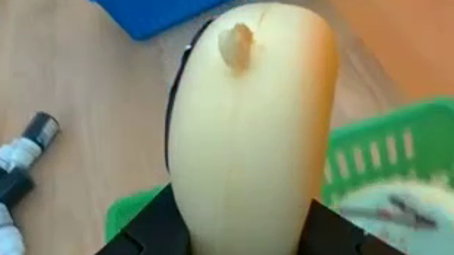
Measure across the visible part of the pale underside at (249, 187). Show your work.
Actual size ≈ 2.4 cm
Edges: (168, 176), (317, 197)
Apparent size = √((317 − 168)² + (197 − 176)²) = 150 px
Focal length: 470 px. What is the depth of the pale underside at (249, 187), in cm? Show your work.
Depth = focal length × actual size ÷ apparent size = 470 × 2.4 ÷ 150 = 7.5 cm
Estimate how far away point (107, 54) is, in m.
0.391
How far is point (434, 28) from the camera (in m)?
0.281
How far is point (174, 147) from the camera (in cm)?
7.5
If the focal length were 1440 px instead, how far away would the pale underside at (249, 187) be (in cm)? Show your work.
Depth = focal length × actual size ÷ apparent size = 1440 × 2.4 ÷ 150 = 23.0 cm
